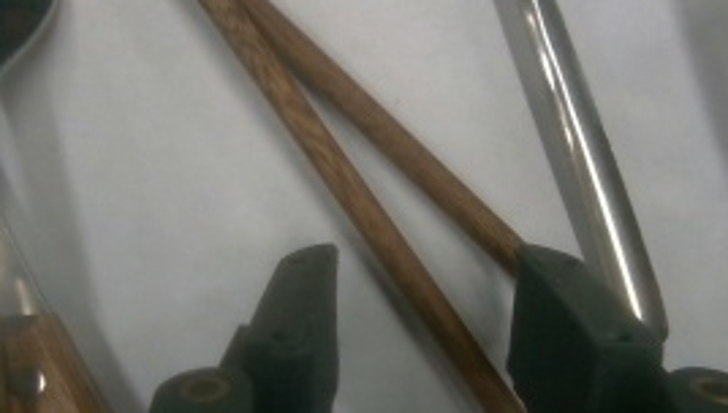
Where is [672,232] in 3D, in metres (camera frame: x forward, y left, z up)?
(0.120, -0.063, -0.005)

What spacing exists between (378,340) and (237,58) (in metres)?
0.060

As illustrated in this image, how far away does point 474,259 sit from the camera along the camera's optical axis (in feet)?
0.379

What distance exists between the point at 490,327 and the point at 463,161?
3.3cm

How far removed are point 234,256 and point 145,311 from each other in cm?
1.9

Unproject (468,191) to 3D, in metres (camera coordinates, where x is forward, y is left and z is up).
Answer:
(0.114, -0.020, 0.003)

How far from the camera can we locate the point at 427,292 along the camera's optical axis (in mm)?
110

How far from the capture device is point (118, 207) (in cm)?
11.0

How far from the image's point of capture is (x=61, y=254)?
109 millimetres

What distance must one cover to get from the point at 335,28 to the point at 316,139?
0.077ft

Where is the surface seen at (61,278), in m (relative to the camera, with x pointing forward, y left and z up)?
(0.108, 0.056, -0.013)

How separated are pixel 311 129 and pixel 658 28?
7.5 cm

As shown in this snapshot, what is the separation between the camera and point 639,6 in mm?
124

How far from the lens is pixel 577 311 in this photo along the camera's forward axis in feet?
0.240

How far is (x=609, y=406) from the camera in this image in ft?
0.216

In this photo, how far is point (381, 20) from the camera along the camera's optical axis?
0.389ft

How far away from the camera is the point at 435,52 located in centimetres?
11.9
